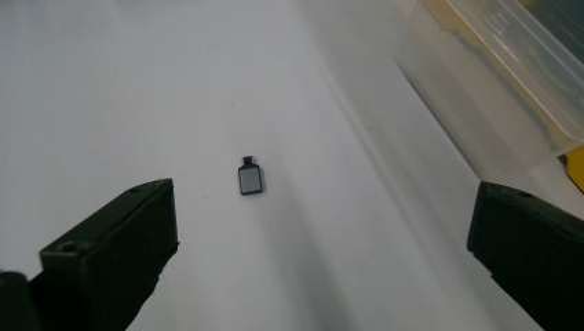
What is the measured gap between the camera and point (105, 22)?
26.2 centimetres

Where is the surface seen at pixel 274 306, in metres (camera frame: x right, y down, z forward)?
(-0.010, 0.084, 0.176)

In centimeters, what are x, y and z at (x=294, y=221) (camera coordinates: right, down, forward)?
(0.2, 3.6, 19.5)

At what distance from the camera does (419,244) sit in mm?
189

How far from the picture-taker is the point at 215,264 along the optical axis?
7.31 inches

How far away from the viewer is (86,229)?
0.206ft

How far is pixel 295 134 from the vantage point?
219mm

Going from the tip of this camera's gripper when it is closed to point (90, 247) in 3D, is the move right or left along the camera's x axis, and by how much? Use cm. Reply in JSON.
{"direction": "left", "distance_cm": 4.7}

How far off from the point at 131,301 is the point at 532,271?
0.308ft

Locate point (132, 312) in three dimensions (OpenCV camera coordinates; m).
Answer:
(-0.037, 0.034, 0.069)

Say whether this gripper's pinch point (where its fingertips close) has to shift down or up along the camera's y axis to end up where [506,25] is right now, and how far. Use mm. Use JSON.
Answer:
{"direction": "up", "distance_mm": 65}

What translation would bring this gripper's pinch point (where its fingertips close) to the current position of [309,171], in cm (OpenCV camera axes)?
(0.3, -0.2, 9.5)

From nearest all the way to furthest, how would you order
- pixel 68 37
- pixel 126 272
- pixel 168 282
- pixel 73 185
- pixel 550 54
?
pixel 126 272 < pixel 550 54 < pixel 168 282 < pixel 73 185 < pixel 68 37

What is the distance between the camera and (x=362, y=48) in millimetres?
248

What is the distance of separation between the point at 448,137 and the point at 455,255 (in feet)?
0.274

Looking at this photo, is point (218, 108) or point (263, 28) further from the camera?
point (263, 28)

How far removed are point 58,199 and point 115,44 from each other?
0.444ft

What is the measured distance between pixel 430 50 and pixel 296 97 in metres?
0.096

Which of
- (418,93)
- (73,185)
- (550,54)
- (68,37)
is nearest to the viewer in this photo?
(550,54)

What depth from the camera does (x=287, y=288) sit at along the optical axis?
18.0 cm

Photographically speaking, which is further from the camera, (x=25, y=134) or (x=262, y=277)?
(x=25, y=134)

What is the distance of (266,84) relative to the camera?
235 millimetres

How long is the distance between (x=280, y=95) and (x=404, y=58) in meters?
0.107

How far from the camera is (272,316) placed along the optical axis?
0.175 m

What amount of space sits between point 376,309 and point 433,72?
5.99 inches

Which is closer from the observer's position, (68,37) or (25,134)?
(25,134)

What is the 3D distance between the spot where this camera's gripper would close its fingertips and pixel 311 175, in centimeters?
9.4
